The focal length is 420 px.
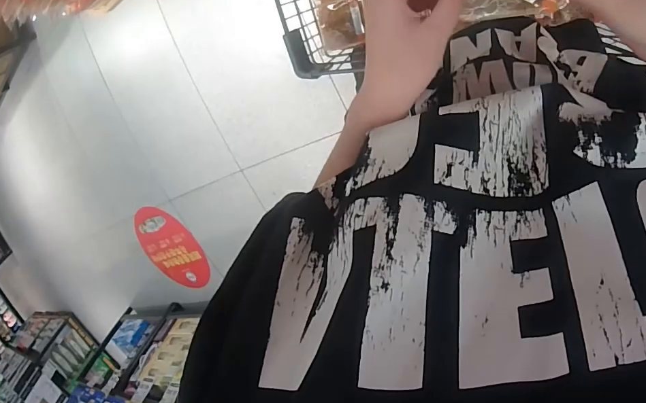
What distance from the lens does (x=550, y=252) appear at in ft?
0.661

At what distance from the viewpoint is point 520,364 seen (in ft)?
0.531

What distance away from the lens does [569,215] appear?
0.208m

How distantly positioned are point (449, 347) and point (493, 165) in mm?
128

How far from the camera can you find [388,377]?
0.178 metres

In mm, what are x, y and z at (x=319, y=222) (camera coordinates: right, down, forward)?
(-3, 14, 278)

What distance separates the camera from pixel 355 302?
203 millimetres

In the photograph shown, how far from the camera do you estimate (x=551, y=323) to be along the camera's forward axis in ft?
0.560

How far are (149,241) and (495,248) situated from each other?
8.402 feet

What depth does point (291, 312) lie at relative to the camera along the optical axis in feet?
0.794

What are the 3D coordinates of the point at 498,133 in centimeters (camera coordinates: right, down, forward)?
(11.6, -4.5, 26.0)

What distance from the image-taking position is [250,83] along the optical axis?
154.7cm

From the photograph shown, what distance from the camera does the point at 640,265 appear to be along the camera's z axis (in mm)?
163

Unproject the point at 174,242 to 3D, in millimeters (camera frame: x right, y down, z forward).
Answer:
(-885, 249, 2357)

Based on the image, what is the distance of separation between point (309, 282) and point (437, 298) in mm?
83

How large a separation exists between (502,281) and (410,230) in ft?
0.183

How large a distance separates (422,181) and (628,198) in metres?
0.121
